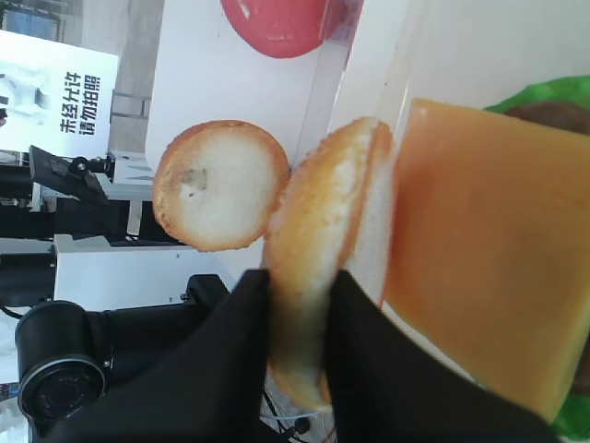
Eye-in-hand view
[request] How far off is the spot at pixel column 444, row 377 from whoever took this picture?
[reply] 0.070 metres.
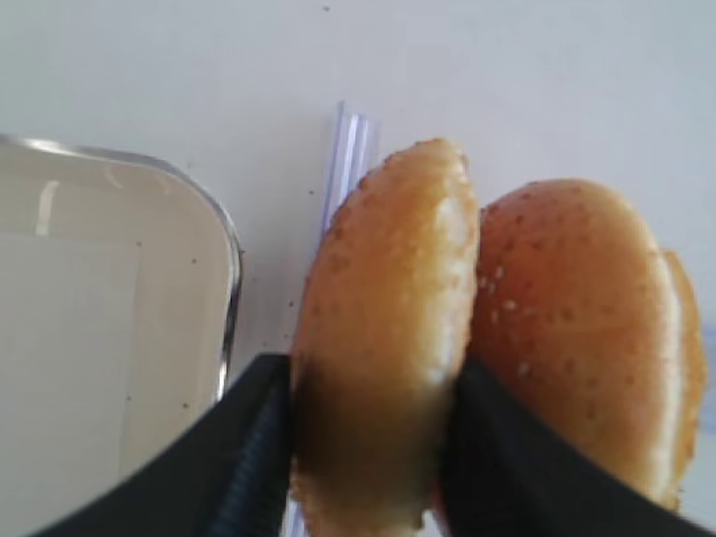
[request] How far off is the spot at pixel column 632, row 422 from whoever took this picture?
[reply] 0.110 metres.
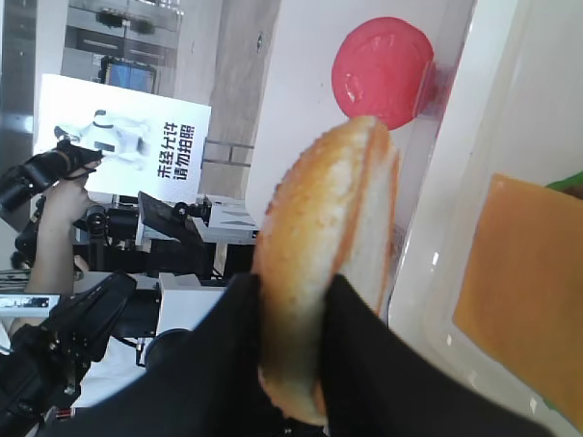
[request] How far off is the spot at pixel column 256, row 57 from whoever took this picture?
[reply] 3.783 metres.
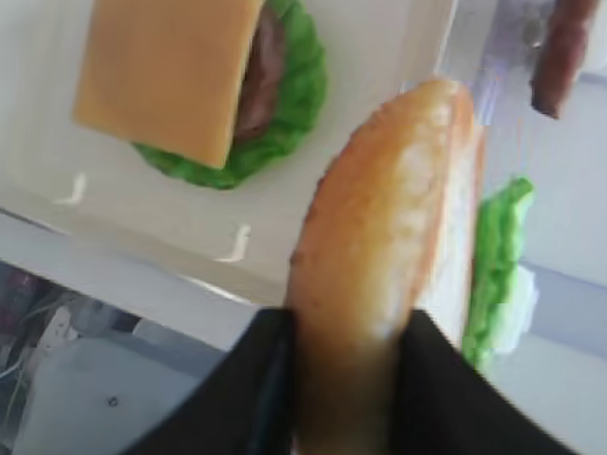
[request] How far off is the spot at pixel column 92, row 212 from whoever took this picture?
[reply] 0.408 metres.
